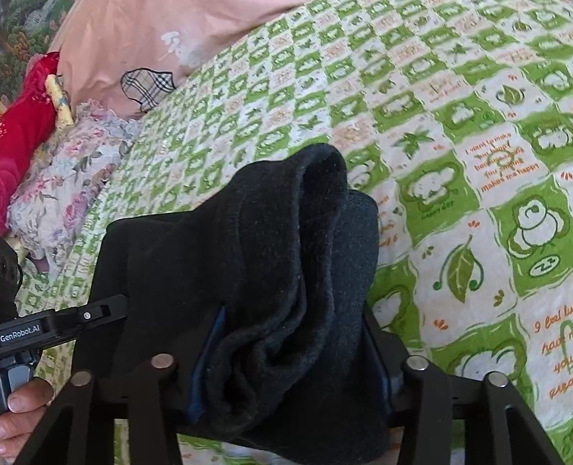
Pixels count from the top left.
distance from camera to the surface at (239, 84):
40.5 cm.
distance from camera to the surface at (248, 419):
8.3 cm.
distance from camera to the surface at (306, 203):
10.7 cm.
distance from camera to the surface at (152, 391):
6.1 cm.
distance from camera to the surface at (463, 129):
14.0 cm.
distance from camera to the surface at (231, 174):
28.5 cm.
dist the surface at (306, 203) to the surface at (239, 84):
38.1 cm.
